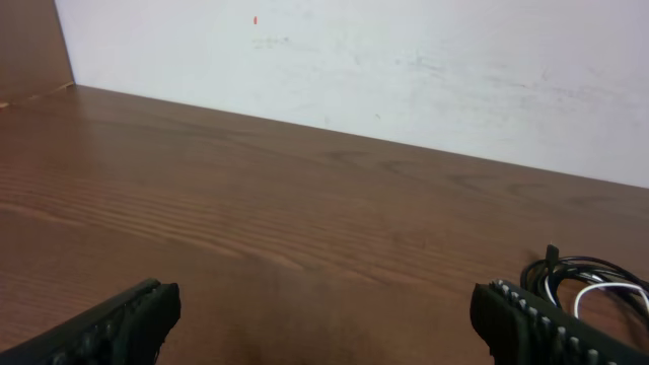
At what distance from the camera does the surface at (x=128, y=248) appear (m)? -> ~0.309 metres
quick check: the surface at (x=123, y=102) or the surface at (x=142, y=236) closer to cam? -> the surface at (x=142, y=236)
Where along the depth axis is the surface at (x=312, y=348), counting from the camera (m)? -> ~0.254 metres
Range to the surface at (x=358, y=64) (m)? -> ~0.556 metres
I want to know how far the surface at (x=187, y=242) is from the camera. Give it in m. -> ~0.326 metres
I want to know how far the surface at (x=587, y=236) is from the camera. Give it in m. -> ~0.442 metres
